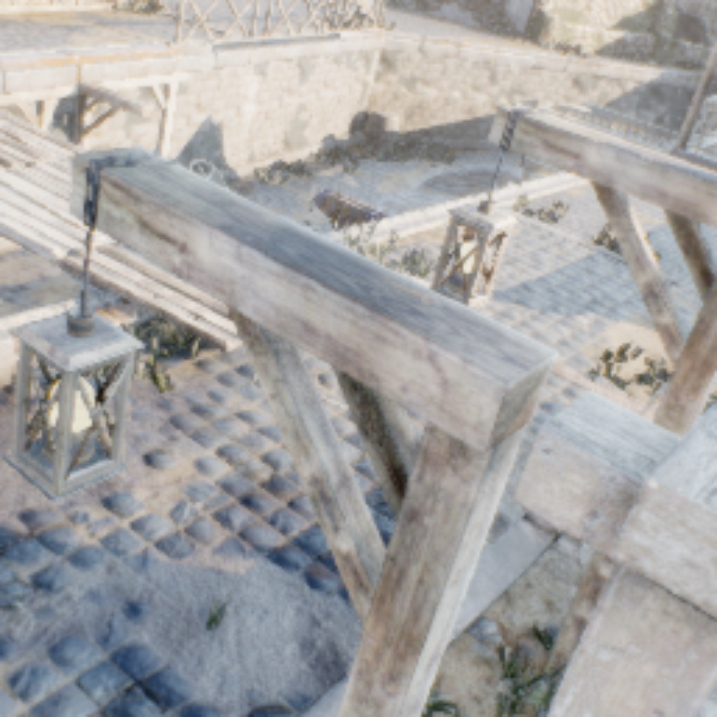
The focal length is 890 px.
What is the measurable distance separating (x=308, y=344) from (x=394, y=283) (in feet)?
0.89

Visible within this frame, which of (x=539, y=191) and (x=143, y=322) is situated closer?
(x=143, y=322)

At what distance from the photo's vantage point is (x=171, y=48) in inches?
706

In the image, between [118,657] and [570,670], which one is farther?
[118,657]

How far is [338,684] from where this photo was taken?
4.91 metres

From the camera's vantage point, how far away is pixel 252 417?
7.09 meters

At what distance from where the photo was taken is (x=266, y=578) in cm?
556

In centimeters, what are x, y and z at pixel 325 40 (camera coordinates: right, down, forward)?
(-95, -861, 2372)

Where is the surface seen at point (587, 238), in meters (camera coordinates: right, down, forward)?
(3.36, -1.80, 13.32)

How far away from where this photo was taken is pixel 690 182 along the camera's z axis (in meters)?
4.23

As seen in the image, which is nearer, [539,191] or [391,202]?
[539,191]

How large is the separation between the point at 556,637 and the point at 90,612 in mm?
2724

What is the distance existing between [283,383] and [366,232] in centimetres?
857

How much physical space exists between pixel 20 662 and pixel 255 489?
2.08 m

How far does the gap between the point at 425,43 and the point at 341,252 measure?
26.9 meters

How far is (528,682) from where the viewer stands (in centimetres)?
516

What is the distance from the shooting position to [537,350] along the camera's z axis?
2.12 m

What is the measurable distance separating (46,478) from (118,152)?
1.09 m

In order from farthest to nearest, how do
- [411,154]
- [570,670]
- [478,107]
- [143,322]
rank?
[478,107], [411,154], [143,322], [570,670]

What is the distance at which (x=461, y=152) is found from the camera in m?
29.9

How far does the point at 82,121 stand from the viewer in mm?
16087

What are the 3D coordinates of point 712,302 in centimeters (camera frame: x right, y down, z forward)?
(170, -28, 437)

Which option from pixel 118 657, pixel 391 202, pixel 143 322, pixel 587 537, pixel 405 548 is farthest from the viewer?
pixel 391 202
